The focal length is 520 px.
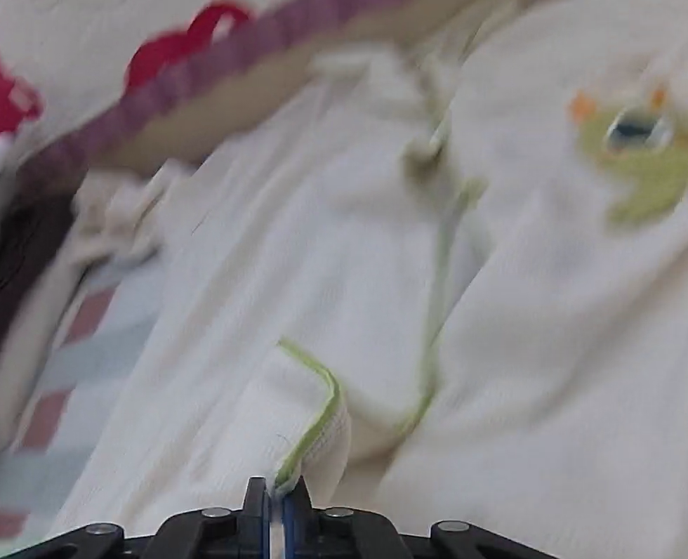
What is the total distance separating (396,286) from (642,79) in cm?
23.6

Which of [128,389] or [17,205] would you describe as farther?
[17,205]

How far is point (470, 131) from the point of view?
0.346 m

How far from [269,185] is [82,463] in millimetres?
271

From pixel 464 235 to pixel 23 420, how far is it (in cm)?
46.1

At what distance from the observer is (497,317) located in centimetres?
24.3

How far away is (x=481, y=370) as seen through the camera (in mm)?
229

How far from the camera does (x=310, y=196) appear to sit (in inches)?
15.70

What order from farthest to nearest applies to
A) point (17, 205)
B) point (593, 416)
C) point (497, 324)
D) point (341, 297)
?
1. point (17, 205)
2. point (341, 297)
3. point (497, 324)
4. point (593, 416)

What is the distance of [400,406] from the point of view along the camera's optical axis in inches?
9.15

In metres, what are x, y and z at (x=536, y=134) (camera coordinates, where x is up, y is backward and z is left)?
(0.097, -0.317, -0.125)

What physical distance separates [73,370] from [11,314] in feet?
0.384

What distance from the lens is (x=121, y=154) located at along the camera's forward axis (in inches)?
24.82

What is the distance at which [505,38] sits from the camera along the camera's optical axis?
0.401m

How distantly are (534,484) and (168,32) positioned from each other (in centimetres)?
54.4

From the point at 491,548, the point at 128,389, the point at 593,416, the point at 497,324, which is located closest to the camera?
the point at 491,548

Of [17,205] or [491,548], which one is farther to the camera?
[17,205]

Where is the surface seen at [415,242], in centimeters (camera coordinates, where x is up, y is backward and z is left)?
(2.2, -31.0, -4.2)

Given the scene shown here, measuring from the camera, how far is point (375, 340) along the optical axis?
10.76 inches

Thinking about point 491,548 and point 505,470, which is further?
point 505,470

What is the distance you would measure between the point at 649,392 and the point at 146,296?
426 mm

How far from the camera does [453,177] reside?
330 millimetres

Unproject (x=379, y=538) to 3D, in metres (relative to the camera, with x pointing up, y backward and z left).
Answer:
(-0.044, -0.082, -0.007)
